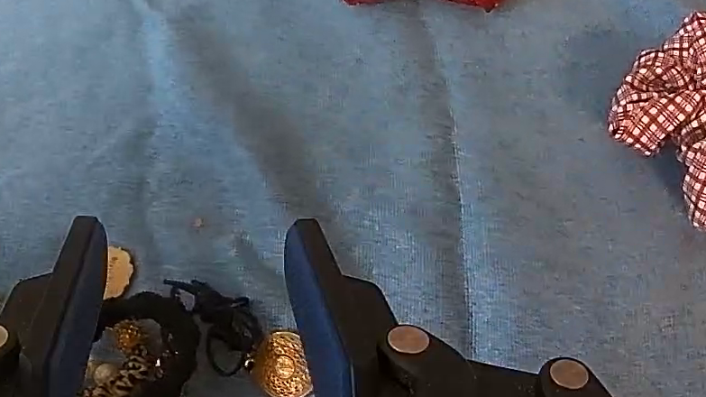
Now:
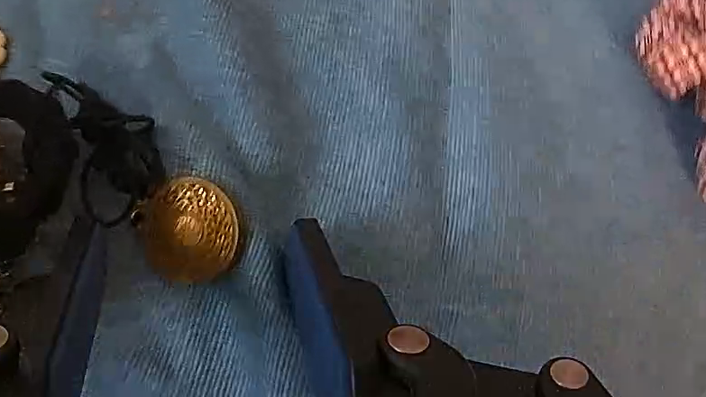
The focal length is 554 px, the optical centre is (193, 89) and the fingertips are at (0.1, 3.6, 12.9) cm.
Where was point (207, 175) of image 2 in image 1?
[291, 326]
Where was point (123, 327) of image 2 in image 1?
out of view
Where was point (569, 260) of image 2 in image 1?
[578, 318]
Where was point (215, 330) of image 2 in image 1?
out of view
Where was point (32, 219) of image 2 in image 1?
[179, 383]
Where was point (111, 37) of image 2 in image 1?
[207, 242]
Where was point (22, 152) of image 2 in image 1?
[161, 338]
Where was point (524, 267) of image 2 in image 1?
[538, 333]
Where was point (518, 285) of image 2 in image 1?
[533, 348]
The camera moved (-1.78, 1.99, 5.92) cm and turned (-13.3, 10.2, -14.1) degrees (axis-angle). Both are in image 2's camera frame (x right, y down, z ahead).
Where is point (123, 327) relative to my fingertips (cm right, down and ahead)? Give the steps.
In image 1: out of view, so can't triangulate
Depth ≈ 11.9 cm
Right of the camera ≈ -1.6 cm
Down from the camera ≈ 5.5 cm
From the fingertips = (right, down, depth) − fingertips = (-1.6, 5.5, 11.9) − (0.1, 3.6, 12.9) = (-1.7, 1.9, -1.0) cm
Between the fingers? maybe
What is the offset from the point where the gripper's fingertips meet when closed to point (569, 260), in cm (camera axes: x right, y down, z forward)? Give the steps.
In image 1: (578, 318)
Lens distortion: large, but it mostly cancels out here
Corrected for the turn = (578, 318) rotated by (13.3, -10.2, 14.1) degrees = (385, 227)
Parallax in x = 385 − 569 = -184 px
Pixels from centre = 385 − 193 = 192 px
Depth = (focal length × move right − pixels from centre × move ahead) / parallax = (554 × (-1.78) − 192 × 5.92) / (-184) = (-986.12 − 1136.64) / (-184) = -2122.76 / (-184) = 11.5 cm
Right of the camera ≈ 9.8 cm
Down from the camera ≈ 4.5 cm
From the fingertips = (right, down, depth) − fingertips = (9.8, 4.5, 11.5) − (0.1, 3.6, 12.9) = (9.7, 0.9, -1.4) cm
Between the fingers? no
